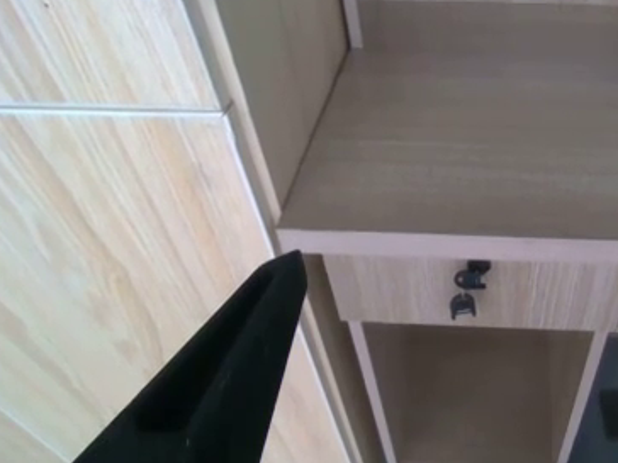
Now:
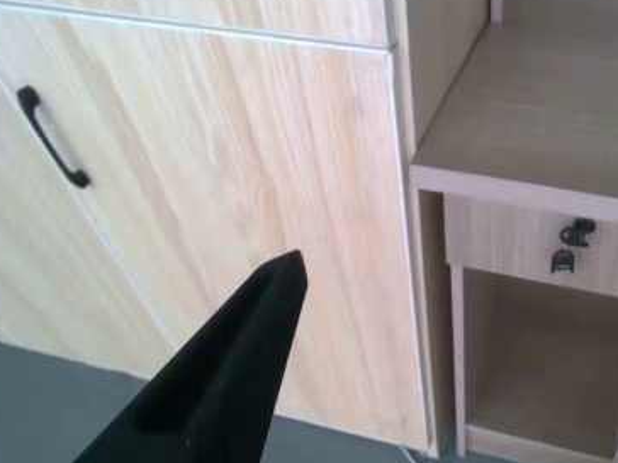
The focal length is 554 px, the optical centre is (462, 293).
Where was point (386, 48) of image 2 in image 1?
[218, 110]
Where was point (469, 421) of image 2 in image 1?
out of view
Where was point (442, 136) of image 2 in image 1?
[309, 190]
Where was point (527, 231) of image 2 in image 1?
[419, 280]
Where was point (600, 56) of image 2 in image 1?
[471, 75]
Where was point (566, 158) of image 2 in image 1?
[448, 197]
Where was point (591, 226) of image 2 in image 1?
[486, 267]
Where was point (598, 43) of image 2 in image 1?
[468, 60]
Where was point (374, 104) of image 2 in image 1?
[219, 171]
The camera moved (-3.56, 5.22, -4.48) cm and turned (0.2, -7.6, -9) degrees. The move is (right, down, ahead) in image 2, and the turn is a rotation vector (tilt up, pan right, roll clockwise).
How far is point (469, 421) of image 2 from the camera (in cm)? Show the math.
In image 1: out of view, so can't triangulate
Estimated depth ≈ 99.7 cm
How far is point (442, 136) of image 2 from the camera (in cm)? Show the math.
In image 1: (309, 190)
Lens distortion: small
With the camera's turn undone = (309, 190) rotated by (-0.2, 7.6, 9) degrees = (403, 178)
Parallax in y = 178 - 136 = 42 px
Pixels from centre = 178 - 293 = -115 px
Depth = (focal length × move down - pixels from centre × move ahead) / parallax = (554 × 5.22 - (-115) × (-4.48)) / 42 = (2891.88 - 515.2) / 42 = 2376.68 / 42 = 56.6 cm
